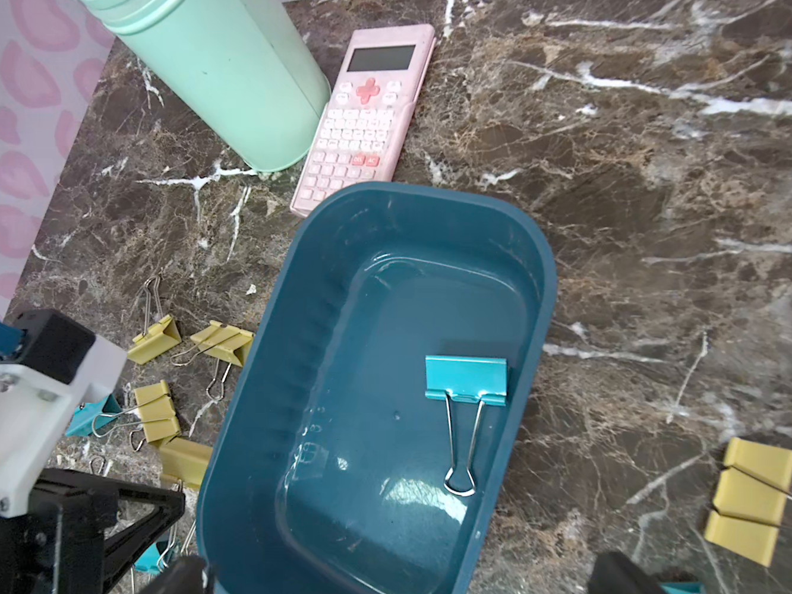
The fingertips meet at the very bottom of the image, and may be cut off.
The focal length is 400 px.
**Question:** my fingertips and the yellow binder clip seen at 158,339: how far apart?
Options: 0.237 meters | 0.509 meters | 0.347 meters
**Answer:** 0.347 meters

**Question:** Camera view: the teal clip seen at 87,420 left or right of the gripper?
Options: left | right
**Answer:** left

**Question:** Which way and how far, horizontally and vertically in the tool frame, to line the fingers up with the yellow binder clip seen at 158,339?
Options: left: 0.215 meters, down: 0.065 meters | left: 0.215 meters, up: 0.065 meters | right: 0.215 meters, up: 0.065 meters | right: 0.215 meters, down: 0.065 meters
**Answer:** left: 0.215 meters, down: 0.065 meters

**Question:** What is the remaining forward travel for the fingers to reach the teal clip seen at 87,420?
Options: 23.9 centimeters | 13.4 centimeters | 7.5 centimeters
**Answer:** 23.9 centimeters

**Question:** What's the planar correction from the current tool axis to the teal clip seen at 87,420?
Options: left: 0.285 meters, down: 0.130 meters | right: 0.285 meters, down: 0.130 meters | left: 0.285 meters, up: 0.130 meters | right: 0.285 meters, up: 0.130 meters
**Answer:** left: 0.285 meters, down: 0.130 meters

